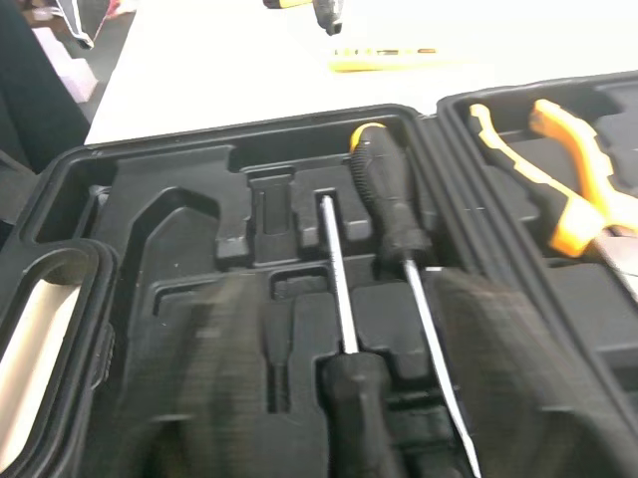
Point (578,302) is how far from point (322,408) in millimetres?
90

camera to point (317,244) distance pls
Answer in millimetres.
163

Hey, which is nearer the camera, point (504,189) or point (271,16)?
point (504,189)

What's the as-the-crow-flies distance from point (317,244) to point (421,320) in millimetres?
53

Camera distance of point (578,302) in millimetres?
127

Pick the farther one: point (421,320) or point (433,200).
point (433,200)

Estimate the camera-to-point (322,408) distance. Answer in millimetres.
118

